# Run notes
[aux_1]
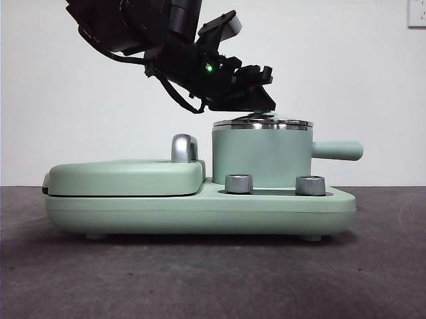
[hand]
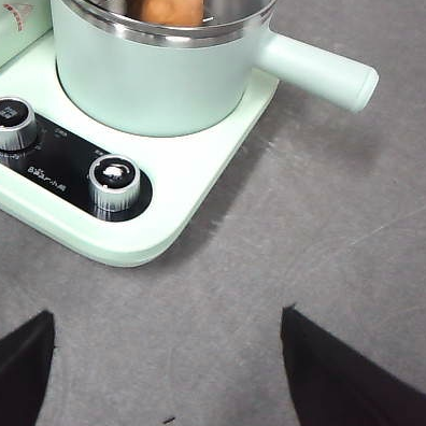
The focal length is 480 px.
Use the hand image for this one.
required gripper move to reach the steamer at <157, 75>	left by 0.6 cm; up by 3.9 cm; forward by 21.6 cm
